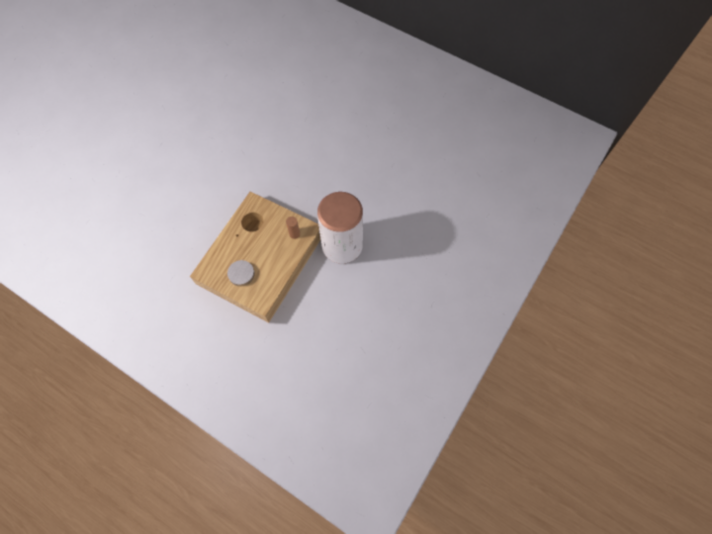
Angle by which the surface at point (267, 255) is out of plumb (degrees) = 90°
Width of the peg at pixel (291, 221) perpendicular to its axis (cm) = 2 cm
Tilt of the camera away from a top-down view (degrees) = 23°
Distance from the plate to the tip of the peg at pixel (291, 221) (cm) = 4 cm
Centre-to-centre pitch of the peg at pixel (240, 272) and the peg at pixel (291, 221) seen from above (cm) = 10 cm
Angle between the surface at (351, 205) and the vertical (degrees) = 89°
